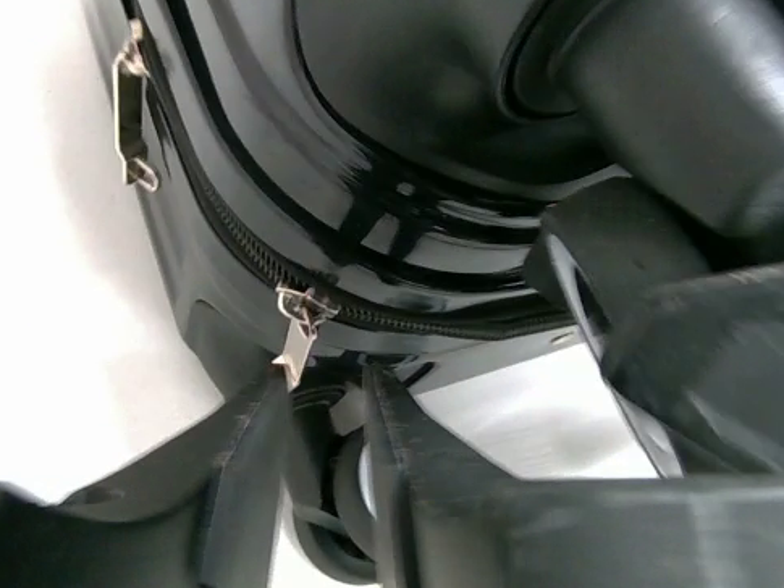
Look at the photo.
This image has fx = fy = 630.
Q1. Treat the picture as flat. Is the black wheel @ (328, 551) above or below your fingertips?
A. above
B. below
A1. B

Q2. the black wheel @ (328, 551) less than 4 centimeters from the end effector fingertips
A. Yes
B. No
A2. B

